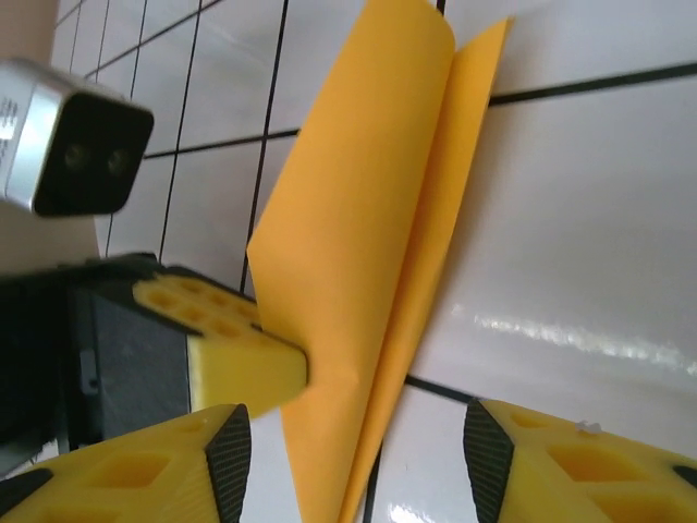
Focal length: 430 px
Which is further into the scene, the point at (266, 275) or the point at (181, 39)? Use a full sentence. Checking the point at (266, 275) against the point at (181, 39), the farther from the camera turns out to be the point at (181, 39).
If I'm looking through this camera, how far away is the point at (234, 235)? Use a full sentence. The distance between the lens and the point at (234, 235) is 23.8 cm.
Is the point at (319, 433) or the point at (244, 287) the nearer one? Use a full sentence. Between the point at (319, 433) and the point at (244, 287), the one more in the foreground is the point at (319, 433).
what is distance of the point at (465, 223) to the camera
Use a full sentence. Measured from the camera, the point at (465, 223) is 14.7 cm away.
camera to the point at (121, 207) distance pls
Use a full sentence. The z-distance from the camera to the point at (121, 207) is 16.3 cm.
